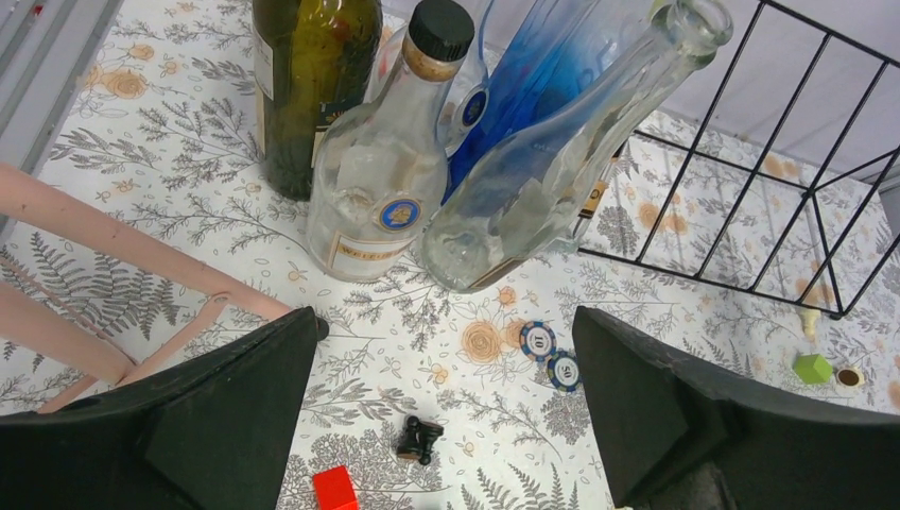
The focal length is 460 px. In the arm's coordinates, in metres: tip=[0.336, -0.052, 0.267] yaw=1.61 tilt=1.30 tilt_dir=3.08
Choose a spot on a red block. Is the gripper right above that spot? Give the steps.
Red block: at (332, 486)
Going straight down, the gripper lands at: (340, 399)
Offset right in the image ~ 0.000 m
Offset up in the image ~ -0.063 m
Image right, in the arm's axes = (cos(yaw), sin(yaw)) = (cos(1.61), sin(1.61)) = (-0.039, 0.999)
Image up, in the arm's axes = (-sin(yaw), cos(yaw)) = (-0.999, -0.039)
Move = offset right * image right + offset up * image up = 0.000 * (-0.039, 0.999) + (-0.063) * (-0.999, -0.039) = (0.063, 0.002) m
Target = tip + move = (0.336, -0.052) + (0.063, 0.002) = (0.399, -0.050) m
Distance to move = sqrt(0.063**2 + 0.002**2) = 0.063 m
Lined up (within 0.02 m)? 0.063 >= 0.02, so no
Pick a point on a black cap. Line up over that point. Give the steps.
Black cap: at (442, 27)
Going straight down, the gripper lands at: (340, 399)
Offset right in the image ~ -0.004 m
Offset up in the image ~ 0.128 m
Image right, in the arm's axes = (cos(yaw), sin(yaw)) = (cos(1.61), sin(1.61)) = (-0.039, 0.999)
Image up, in the arm's axes = (-sin(yaw), cos(yaw)) = (-0.999, -0.039)
Move = offset right * image right + offset up * image up = -0.004 * (-0.039, 0.999) + 0.128 * (-0.999, -0.039) = (-0.128, -0.009) m
Target = tip + move = (0.336, -0.052) + (-0.128, -0.009) = (0.208, -0.061) m
Distance to move = sqrt((-0.128)**2 + (-0.009)**2) = 0.128 m
Lined up to begin with (within 0.02 m)? 0.128 >= 0.02, so no
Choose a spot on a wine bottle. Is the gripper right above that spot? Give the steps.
Wine bottle: at (316, 36)
Going straight down, the gripper lands at: (340, 399)
Offset right in the image ~ -0.056 m
Offset up in the image ~ 0.170 m
Image right, in the arm's axes = (cos(yaw), sin(yaw)) = (cos(1.61), sin(1.61)) = (-0.039, 0.999)
Image up, in the arm's axes = (-sin(yaw), cos(yaw)) = (-0.999, -0.039)
Move = offset right * image right + offset up * image up = -0.056 * (-0.039, 0.999) + 0.170 * (-0.999, -0.039) = (-0.168, -0.063) m
Target = tip + move = (0.336, -0.052) + (-0.168, -0.063) = (0.168, -0.115) m
Distance to move = sqrt((-0.168)**2 + (-0.063)**2) = 0.179 m
Lined up (within 0.02 m)? 0.179 >= 0.02, so no
